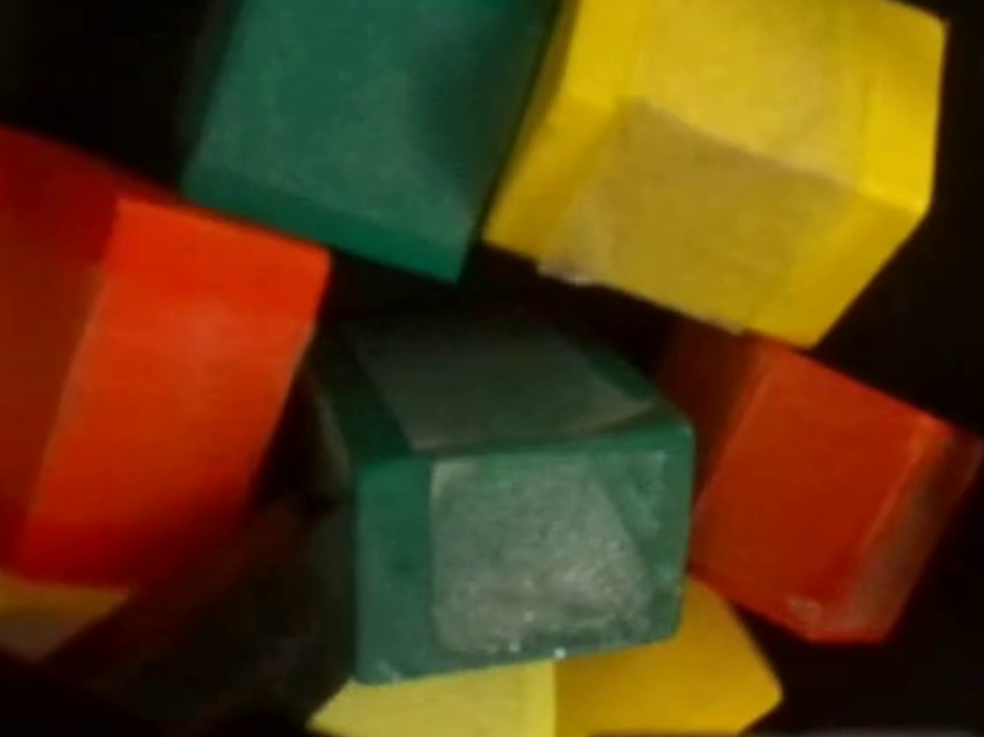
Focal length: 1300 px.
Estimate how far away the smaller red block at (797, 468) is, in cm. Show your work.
Actual span ≈ 3.0 cm
Edge pixels: (732, 603), (843, 373)
Apparent span = √((843 - 732)² + (603 - 373)²) = 255 px
Distance from the camera = focal length · actual span / apparent span = 1300 · 3.0 / 255 = 15.3 cm
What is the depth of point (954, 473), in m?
0.152
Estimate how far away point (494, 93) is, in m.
0.128
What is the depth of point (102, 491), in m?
0.126
